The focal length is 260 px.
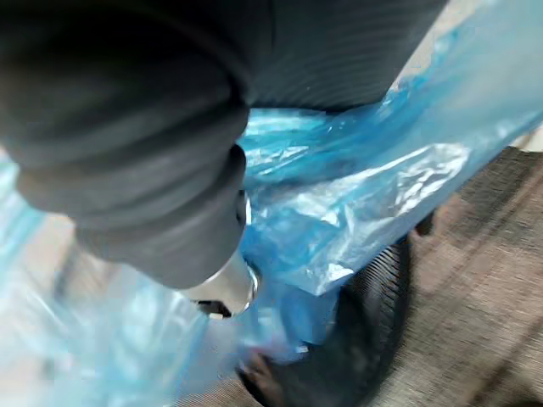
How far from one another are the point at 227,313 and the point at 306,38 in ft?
0.311

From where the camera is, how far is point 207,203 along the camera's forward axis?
5.9 centimetres

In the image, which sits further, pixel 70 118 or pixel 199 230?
pixel 199 230

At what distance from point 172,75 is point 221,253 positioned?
0.051 meters

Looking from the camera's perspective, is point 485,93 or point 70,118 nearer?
point 70,118

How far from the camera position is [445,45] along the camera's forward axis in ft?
0.379

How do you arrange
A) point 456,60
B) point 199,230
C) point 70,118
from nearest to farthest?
1. point 70,118
2. point 199,230
3. point 456,60

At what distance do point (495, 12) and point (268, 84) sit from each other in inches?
4.72

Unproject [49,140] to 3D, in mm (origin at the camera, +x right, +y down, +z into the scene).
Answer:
(-36, -12, 42)

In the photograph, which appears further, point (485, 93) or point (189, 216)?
point (485, 93)

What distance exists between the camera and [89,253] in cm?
6.3

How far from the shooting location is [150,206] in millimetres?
53

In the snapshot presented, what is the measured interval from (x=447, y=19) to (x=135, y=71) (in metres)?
0.140

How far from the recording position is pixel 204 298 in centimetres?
8.8

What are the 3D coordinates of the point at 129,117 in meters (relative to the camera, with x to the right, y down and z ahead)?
(-0.022, -0.016, 0.042)

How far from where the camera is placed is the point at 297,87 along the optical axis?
75mm

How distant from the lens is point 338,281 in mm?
130

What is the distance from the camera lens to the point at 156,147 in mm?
45

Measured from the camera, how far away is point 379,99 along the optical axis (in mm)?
107

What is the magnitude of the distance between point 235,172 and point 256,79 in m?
0.023

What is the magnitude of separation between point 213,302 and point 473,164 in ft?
0.432

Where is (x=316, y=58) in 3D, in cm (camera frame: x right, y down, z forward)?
(1.3, -3.8, 6.2)

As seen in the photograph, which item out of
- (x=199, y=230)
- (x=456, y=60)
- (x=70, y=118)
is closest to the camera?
(x=70, y=118)
